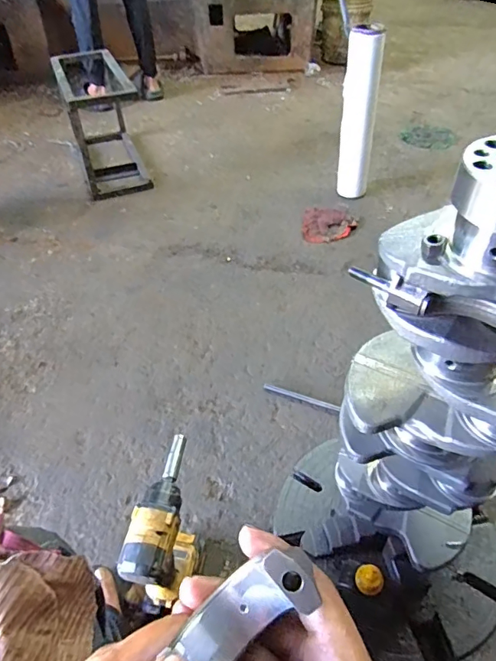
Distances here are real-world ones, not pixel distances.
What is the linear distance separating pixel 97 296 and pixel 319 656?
121.8 centimetres

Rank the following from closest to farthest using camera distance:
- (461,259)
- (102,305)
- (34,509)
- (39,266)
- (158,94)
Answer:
(461,259) < (34,509) < (102,305) < (39,266) < (158,94)

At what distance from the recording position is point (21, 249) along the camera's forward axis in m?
1.49

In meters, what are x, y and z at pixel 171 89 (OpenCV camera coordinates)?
(-0.390, -1.236, 2.395)

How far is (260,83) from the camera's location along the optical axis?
8.177 ft

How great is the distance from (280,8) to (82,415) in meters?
2.29

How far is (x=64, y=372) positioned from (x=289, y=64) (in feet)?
7.29

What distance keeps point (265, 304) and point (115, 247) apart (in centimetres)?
53.7

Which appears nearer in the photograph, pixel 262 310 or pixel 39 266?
pixel 262 310

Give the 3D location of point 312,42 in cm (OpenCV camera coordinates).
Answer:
(34.6, -154.0, 250.2)

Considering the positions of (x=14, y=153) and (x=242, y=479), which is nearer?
(x=242, y=479)

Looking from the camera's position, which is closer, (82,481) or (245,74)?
(82,481)

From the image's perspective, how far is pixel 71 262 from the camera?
56.53 inches

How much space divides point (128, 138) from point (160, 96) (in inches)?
20.08

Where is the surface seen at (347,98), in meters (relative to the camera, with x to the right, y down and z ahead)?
(0.307, -0.715, 1.441)

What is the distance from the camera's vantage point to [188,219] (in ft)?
5.14

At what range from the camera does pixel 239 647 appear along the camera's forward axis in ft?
0.74

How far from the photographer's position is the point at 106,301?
1.30m

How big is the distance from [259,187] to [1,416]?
3.705 ft

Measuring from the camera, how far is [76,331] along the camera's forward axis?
4.057 feet

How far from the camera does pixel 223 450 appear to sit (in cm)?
96.3

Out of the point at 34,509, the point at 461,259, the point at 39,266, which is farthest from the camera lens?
the point at 39,266

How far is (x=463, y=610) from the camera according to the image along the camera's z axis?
550 mm
